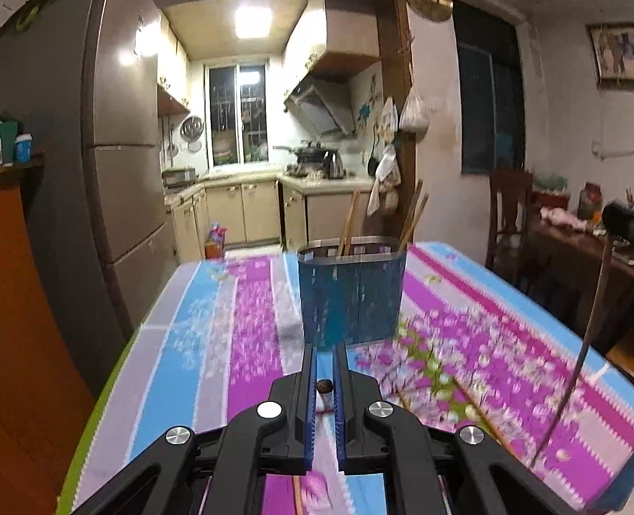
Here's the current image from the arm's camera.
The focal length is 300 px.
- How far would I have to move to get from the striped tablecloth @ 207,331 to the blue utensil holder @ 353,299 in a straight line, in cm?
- It comes to 25.5 cm.
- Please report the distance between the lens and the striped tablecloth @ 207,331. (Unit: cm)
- Maybe 46.7 cm.
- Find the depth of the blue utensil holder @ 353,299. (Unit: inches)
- Estimated at 15.4 in.
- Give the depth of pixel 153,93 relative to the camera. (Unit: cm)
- 99.4 cm or so.
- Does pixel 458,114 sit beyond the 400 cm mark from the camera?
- No
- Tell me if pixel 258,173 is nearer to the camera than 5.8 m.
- Yes
